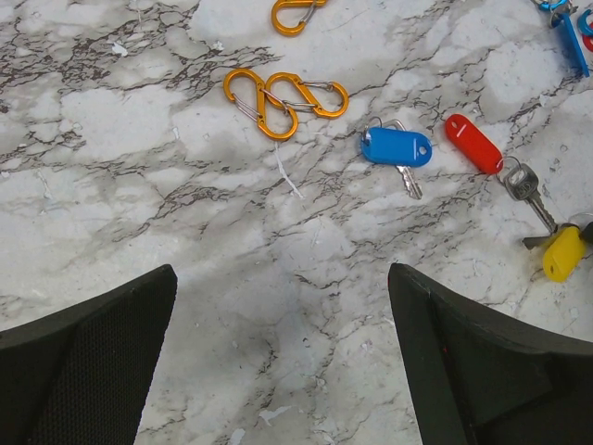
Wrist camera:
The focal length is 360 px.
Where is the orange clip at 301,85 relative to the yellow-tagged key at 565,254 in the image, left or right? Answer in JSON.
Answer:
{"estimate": "left"}
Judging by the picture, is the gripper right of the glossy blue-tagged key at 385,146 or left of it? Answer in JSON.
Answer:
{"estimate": "left"}
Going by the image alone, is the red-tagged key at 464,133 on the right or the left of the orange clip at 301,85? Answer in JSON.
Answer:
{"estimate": "right"}
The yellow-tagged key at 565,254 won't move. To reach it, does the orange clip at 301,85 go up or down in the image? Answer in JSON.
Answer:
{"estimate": "down"}
